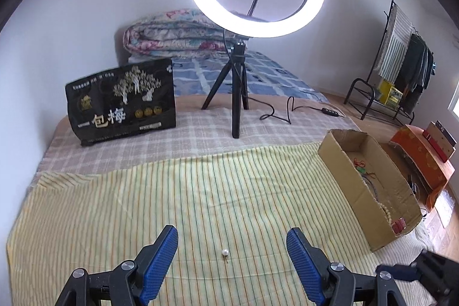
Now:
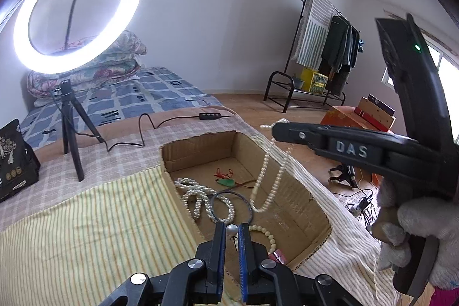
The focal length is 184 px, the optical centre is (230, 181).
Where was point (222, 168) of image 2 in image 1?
[357, 158]
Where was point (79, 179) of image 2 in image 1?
[234, 136]
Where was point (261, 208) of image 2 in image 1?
[380, 194]
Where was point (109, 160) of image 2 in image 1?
[265, 127]
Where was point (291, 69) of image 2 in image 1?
[372, 79]
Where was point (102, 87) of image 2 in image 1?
[207, 59]
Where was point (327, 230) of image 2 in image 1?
[419, 216]
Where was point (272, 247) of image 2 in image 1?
[390, 221]
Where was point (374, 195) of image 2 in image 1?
[427, 215]
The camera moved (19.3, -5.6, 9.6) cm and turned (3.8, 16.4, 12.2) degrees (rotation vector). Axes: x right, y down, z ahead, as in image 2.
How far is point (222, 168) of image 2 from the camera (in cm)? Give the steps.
In image 1: (357, 158)
Lens distortion: too large to triangulate
Depth by eye ~ 35.8 cm
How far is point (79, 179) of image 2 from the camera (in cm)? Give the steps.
In image 1: (234, 136)
Lens distortion: too large to triangulate
Depth by eye ~ 27.7 cm
